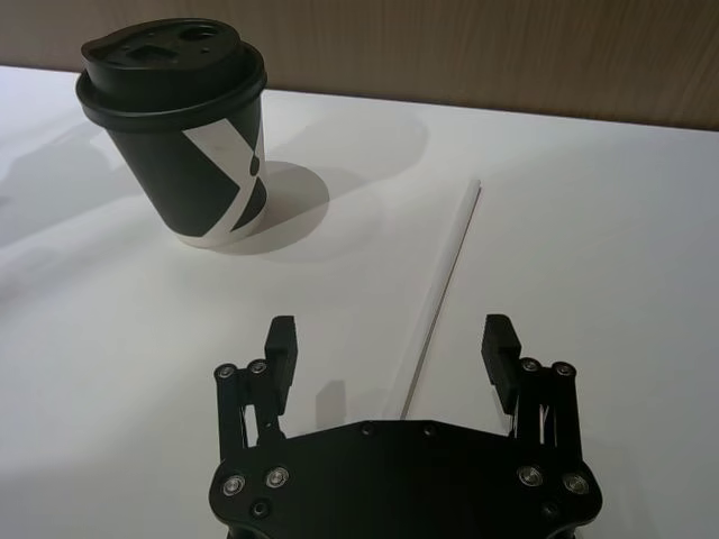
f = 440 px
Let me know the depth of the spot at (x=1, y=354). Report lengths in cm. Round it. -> 22cm.
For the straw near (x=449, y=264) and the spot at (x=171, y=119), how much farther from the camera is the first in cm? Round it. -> 7cm.
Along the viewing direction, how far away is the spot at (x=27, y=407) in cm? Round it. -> 20cm.
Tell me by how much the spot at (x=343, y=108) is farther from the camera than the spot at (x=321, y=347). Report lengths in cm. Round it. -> 15cm.
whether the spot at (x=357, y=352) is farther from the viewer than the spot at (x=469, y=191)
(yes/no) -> No.
